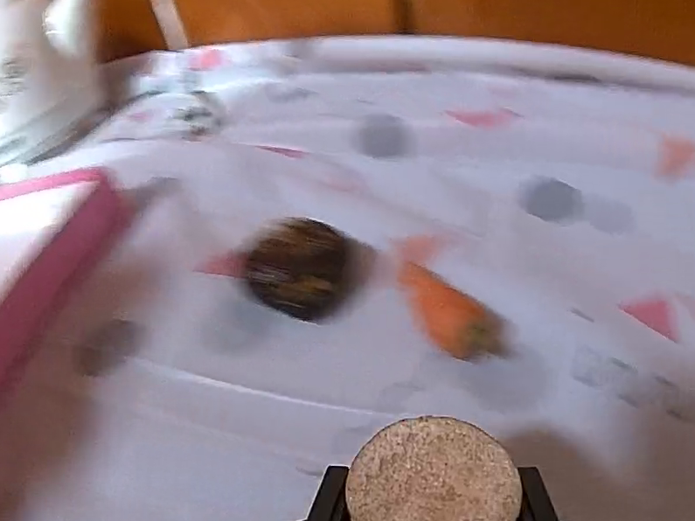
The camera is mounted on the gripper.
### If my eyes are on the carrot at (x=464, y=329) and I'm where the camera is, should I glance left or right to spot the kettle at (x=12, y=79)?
left

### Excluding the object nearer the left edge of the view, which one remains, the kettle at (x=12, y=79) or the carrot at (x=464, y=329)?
the carrot

